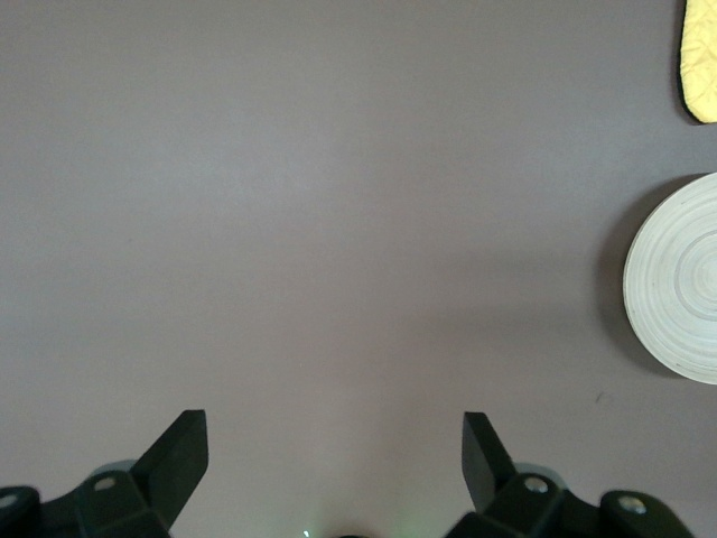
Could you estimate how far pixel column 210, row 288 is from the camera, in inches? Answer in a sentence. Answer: It's roughly 26.2 inches from the lens.
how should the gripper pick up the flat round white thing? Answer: grip it gently by its edge
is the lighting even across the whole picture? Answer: no, it's a bit dim with soft shadows and some brighter patches on the grey surface.
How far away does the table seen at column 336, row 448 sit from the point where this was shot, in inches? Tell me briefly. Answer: Estimated at 27.4 inches.
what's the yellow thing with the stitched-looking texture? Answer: something quilted, maybe a pot holder or mitt
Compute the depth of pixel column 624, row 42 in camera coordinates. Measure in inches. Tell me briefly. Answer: Somewhere near 23.1 inches.
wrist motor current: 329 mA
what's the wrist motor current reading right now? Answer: 329 mA
